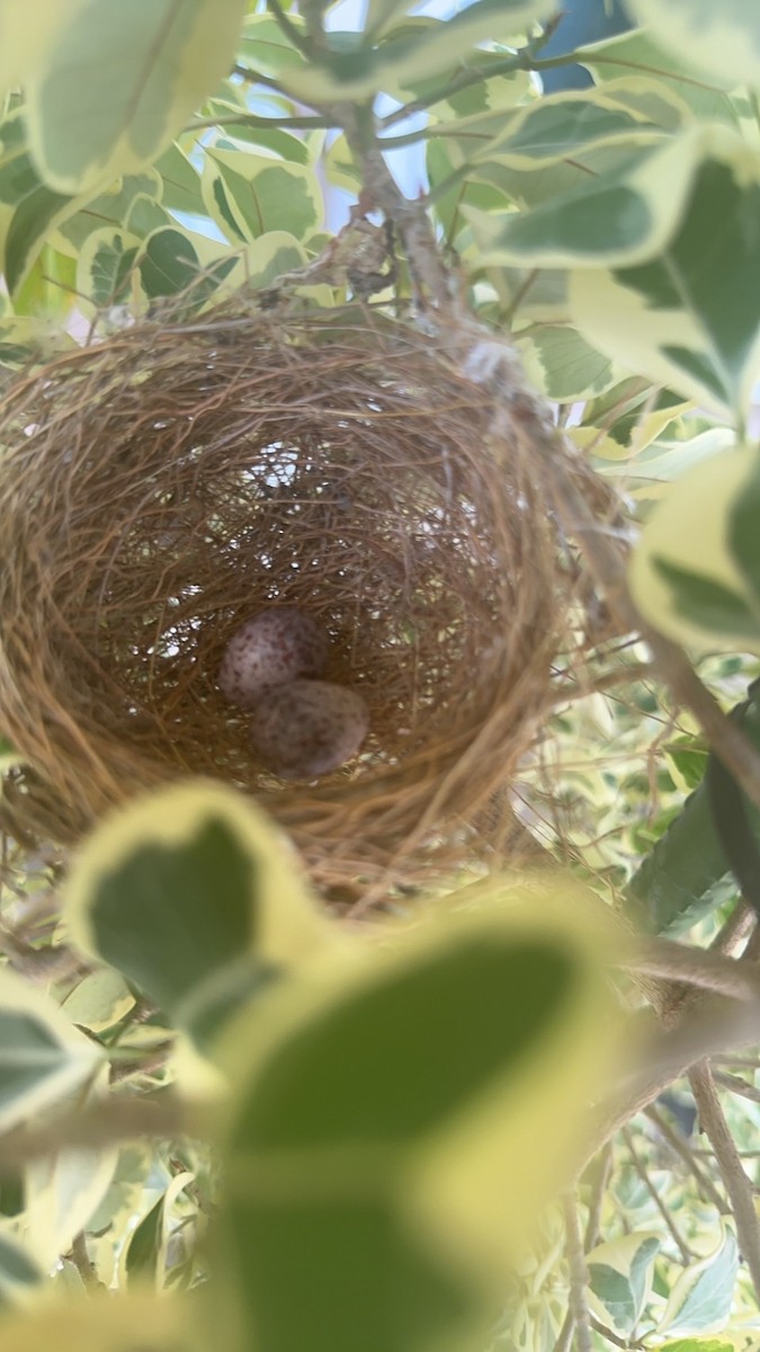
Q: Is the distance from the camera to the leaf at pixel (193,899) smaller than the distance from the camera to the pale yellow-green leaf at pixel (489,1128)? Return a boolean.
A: false
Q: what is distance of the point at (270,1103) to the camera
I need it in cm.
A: 11.4
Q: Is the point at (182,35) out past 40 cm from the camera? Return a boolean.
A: false
